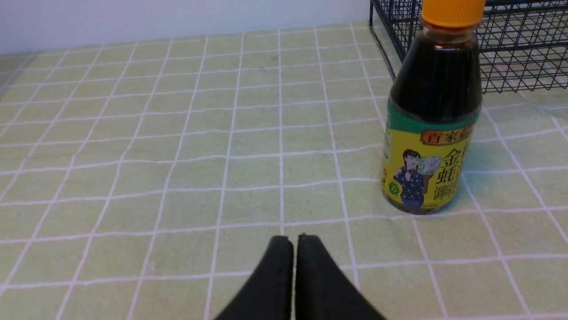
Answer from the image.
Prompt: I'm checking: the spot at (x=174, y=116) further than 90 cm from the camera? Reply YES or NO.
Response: NO.

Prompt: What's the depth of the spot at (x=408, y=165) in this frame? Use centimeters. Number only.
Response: 27.3

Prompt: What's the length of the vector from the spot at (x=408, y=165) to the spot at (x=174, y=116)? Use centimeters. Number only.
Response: 25.1

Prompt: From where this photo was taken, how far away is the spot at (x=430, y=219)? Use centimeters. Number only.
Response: 29.5

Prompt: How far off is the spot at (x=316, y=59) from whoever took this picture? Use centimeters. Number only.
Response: 48.7

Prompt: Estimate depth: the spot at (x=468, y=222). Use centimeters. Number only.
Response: 29.1

